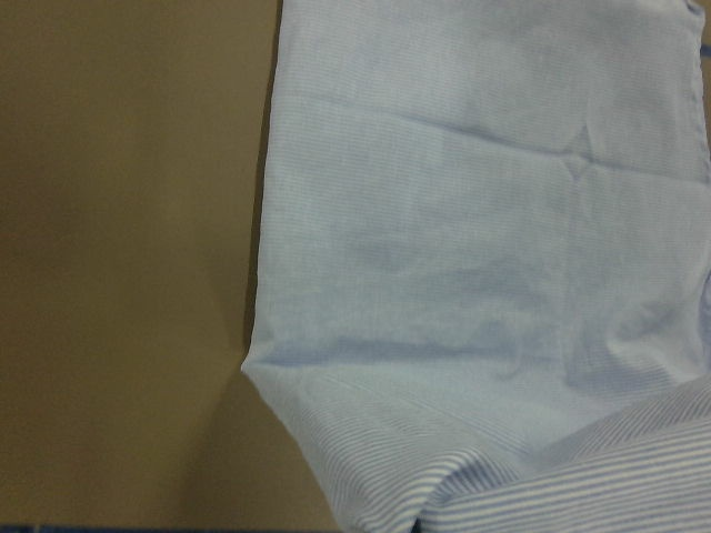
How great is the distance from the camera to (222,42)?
0.332 meters

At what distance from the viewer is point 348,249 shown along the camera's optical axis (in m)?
0.334

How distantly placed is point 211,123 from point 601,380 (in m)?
0.330

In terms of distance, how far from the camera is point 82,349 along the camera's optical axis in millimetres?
312

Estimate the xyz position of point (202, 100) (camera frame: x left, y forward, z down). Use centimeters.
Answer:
(9.7, 32.9, -10.8)

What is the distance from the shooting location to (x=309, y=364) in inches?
12.88

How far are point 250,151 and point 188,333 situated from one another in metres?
0.123

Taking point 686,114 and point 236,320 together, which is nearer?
point 236,320

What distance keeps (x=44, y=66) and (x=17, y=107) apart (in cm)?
3.0

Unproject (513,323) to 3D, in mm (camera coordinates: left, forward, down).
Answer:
(-112, 366, 38)

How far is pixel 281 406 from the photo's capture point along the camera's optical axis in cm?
24.8

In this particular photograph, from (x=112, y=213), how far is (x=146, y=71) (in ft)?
0.299

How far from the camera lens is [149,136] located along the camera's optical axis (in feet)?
1.053

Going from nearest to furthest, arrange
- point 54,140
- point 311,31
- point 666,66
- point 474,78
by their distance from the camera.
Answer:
point 54,140 < point 311,31 < point 474,78 < point 666,66

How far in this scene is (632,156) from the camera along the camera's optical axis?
0.394m

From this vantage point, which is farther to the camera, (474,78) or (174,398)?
(474,78)

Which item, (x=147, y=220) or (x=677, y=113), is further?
(x=677, y=113)

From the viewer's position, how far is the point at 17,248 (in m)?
0.304

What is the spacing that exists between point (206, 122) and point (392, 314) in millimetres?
172

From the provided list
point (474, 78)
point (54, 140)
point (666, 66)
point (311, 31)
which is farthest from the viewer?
point (666, 66)

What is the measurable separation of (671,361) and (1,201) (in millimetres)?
484

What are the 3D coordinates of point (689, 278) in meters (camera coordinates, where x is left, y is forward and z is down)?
(-0.263, 0.406, 0.007)

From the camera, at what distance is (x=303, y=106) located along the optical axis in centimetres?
34.2
